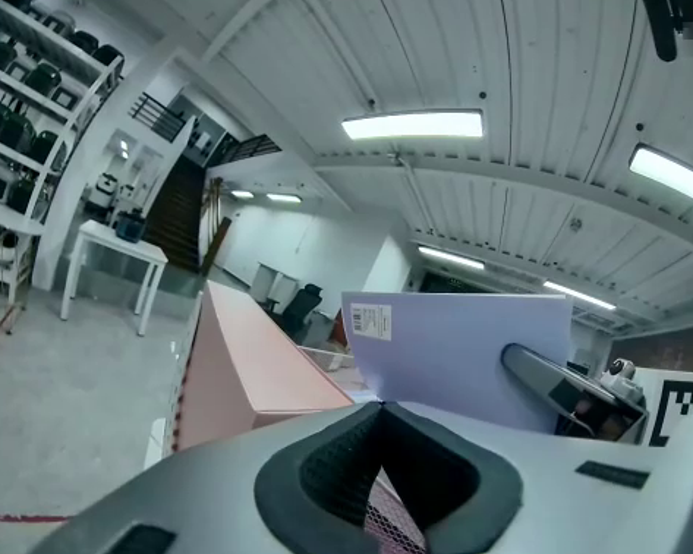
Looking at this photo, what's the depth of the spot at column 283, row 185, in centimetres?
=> The camera is 487.3 cm from the spot at column 283, row 185.
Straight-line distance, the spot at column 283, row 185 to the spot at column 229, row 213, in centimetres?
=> Around 229.6 cm.
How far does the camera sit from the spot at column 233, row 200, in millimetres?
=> 6163 mm.
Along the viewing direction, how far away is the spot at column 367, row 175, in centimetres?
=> It's about 317.1 cm away.
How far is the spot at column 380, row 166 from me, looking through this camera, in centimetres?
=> About 254.1 cm from the camera.
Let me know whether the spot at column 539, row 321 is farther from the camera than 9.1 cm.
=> Yep.
